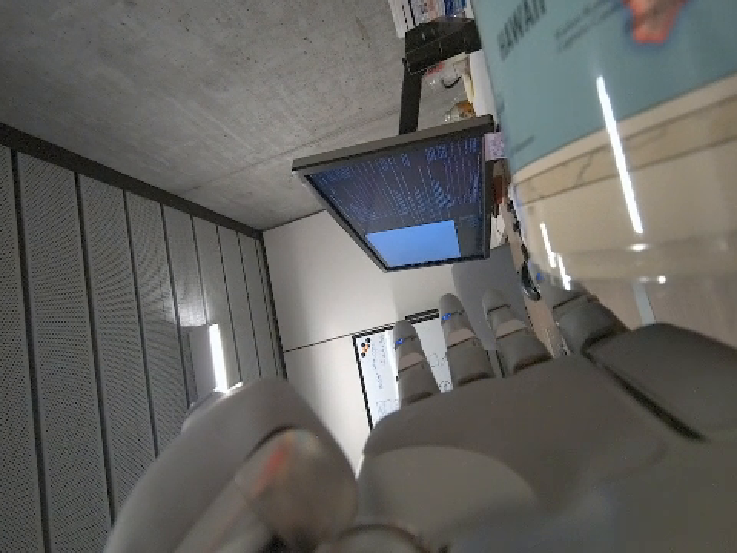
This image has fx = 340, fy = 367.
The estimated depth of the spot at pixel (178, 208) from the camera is 2.0 m.
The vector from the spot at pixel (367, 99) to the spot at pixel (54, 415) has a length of 1.6 m.
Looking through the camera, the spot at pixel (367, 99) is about 1.6 m away.
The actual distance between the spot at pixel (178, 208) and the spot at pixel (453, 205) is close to 1.7 m.
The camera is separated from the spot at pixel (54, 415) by 1.2 m.
